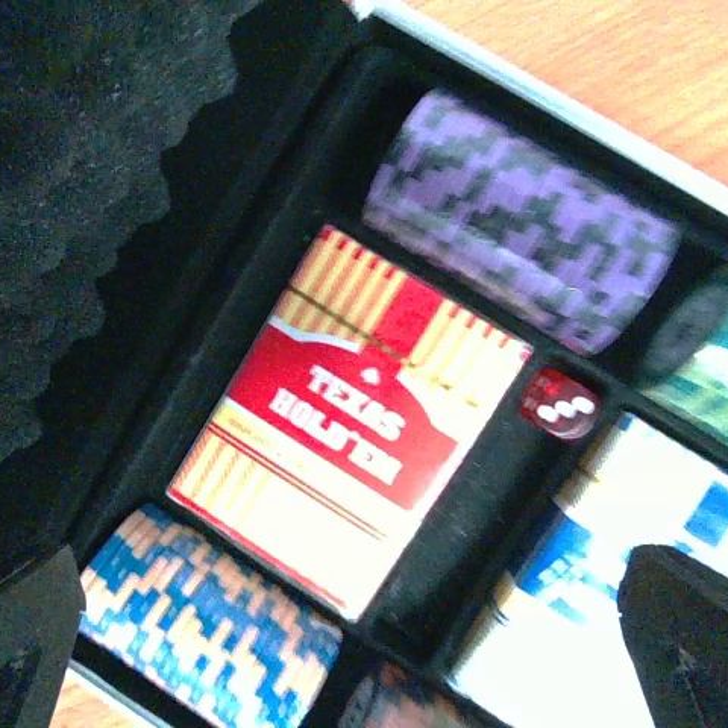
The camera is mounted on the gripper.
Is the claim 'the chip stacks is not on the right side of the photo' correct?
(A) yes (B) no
B
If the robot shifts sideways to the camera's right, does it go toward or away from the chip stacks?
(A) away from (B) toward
B
